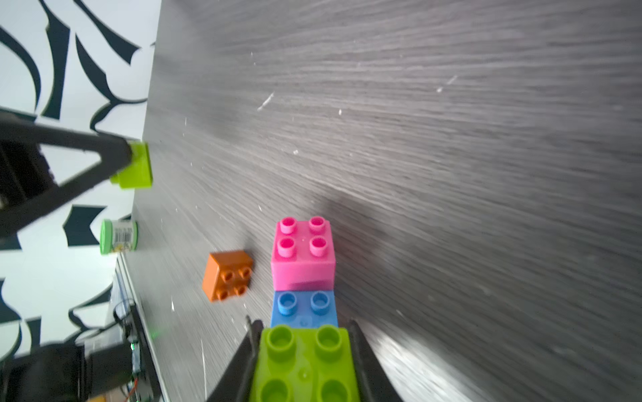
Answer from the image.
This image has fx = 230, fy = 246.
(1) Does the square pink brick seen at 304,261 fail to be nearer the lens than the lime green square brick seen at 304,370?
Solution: yes
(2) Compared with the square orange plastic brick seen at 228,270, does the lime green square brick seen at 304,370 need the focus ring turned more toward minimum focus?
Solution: yes
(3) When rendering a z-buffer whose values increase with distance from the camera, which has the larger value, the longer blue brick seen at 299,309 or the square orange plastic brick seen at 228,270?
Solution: the square orange plastic brick
